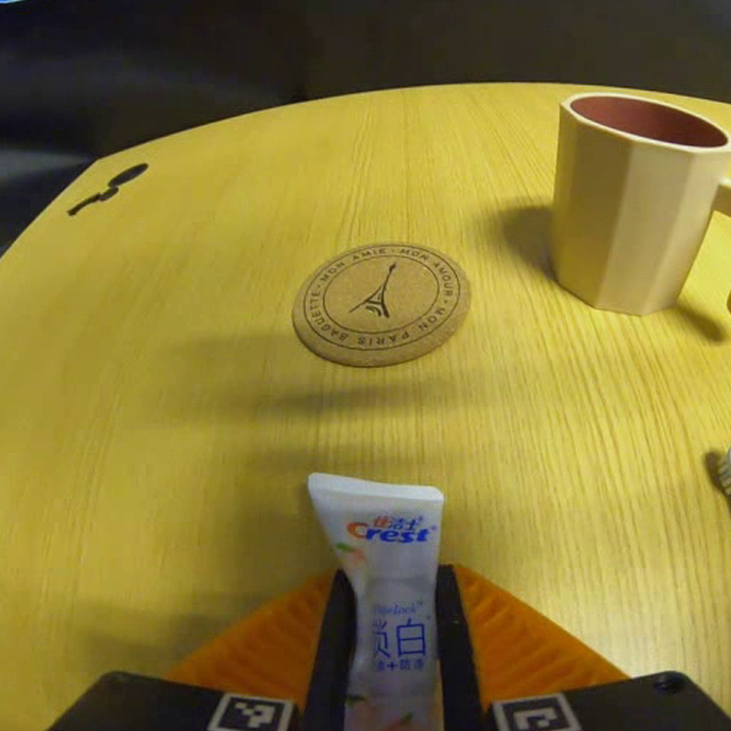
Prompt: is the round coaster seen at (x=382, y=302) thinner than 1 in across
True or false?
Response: False

